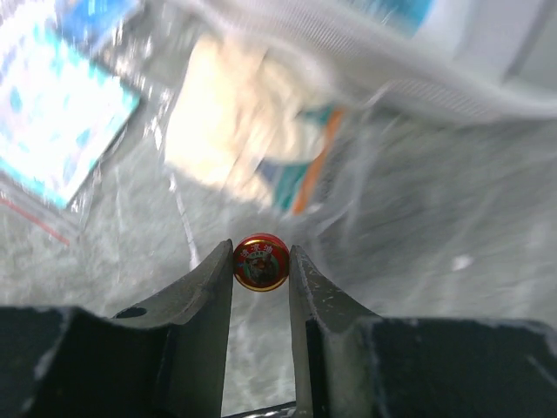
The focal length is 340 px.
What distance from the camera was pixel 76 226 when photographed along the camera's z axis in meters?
0.226

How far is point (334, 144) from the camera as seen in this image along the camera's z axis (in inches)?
8.46

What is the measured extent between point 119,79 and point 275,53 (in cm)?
9.8

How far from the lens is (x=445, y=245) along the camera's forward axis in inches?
8.90

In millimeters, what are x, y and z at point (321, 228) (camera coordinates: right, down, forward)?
(29, 11, 225)

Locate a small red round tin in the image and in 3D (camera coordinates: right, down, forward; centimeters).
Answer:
(260, 264), at (-0.7, 2.2, 14.5)

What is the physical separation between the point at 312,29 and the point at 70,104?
145 mm

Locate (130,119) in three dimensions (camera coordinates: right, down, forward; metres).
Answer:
(-0.093, -0.058, 0.214)

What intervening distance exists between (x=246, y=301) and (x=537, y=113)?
18.9 centimetres

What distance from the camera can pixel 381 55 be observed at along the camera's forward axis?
0.490 feet

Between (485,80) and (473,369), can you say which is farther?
(485,80)

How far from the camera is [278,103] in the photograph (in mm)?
207

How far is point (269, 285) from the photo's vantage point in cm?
14.8

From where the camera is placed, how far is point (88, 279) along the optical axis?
23.2 cm

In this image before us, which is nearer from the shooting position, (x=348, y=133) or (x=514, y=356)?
(x=514, y=356)

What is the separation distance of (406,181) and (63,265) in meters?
0.236

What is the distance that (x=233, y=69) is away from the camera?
200mm
